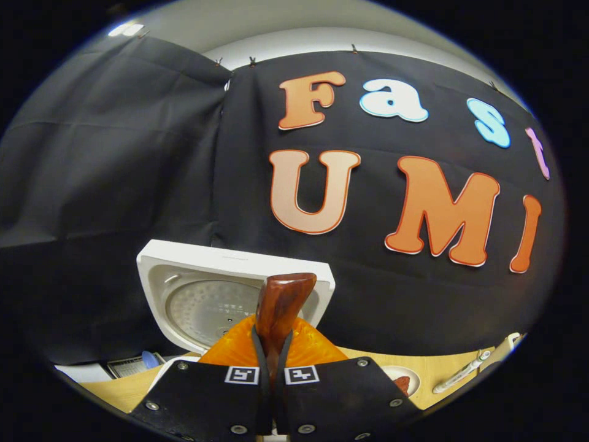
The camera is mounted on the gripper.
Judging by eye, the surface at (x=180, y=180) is 61.7 cm from the camera.
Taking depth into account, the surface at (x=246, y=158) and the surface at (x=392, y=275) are 71.0 cm apart.
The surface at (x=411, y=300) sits 48.9 cm from the camera.
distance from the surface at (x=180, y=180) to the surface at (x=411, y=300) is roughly 93.6 cm
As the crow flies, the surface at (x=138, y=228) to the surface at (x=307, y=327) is 64.4 cm.
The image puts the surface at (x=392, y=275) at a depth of 52.0 cm.
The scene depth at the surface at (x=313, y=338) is 9.4 cm.
